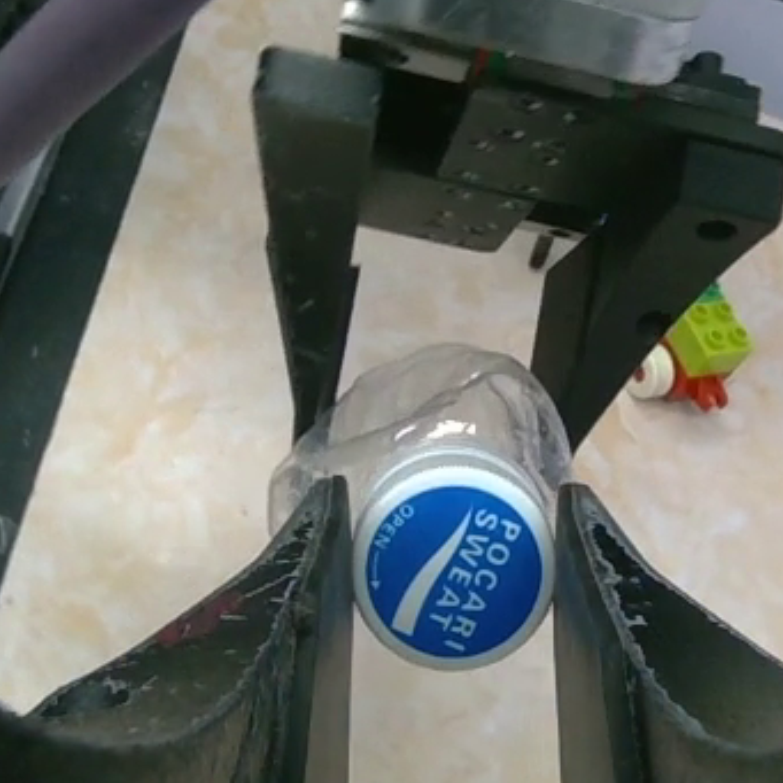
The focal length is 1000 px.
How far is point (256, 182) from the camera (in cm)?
50.5
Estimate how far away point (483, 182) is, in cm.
21.6
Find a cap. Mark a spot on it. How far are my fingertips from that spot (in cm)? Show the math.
Where the fingertips would meet: pixel (463, 513), depth ≈ 14.9 cm
Cap: pixel (451, 536), depth ≈ 12.4 cm
Ahead = object depth - fingertip depth = 12.4 - 14.9 = -2.5 cm
Right of the fingertips ≈ -0.1 cm
Down from the fingertips ≈ -0.1 cm
Total distance = √(ahead² + right² + down²) = √((-2.5)² + (-0.1)² + (-0.1)²) = 2.5 cm
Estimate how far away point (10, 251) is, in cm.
43.3
